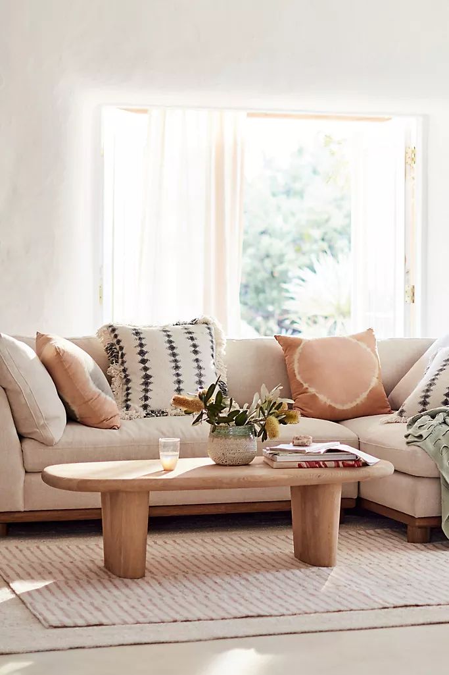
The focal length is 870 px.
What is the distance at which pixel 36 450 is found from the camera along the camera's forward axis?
11.9 ft

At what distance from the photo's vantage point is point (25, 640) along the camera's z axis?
93.7 inches

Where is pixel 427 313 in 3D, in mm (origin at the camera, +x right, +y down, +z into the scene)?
(1249, -146, 5367)

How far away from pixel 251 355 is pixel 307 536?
153 centimetres

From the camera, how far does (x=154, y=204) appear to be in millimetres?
6062

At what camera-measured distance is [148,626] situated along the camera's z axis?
8.20 feet

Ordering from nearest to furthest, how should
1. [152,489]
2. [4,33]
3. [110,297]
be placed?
[152,489], [4,33], [110,297]

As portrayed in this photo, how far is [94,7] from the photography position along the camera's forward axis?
4.66 m

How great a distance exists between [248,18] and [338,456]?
279 cm

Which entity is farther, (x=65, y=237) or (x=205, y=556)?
(x=65, y=237)

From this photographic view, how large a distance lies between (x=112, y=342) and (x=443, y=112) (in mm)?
2547

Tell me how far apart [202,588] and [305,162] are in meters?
9.07

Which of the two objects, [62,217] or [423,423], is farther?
[62,217]

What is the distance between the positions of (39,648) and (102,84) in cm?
331

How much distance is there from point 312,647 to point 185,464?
954mm

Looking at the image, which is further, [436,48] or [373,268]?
[373,268]

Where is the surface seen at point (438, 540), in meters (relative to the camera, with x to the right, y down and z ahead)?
(0.88, 0.84, 3.60)

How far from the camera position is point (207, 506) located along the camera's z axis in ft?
12.4

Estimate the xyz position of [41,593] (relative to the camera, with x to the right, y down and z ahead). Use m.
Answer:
(-0.59, 0.82, 2.80)

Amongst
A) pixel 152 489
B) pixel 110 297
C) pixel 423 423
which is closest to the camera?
pixel 152 489

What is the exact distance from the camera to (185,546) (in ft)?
11.4

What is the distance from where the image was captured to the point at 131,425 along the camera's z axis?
3.90 metres

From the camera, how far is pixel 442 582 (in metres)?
2.94
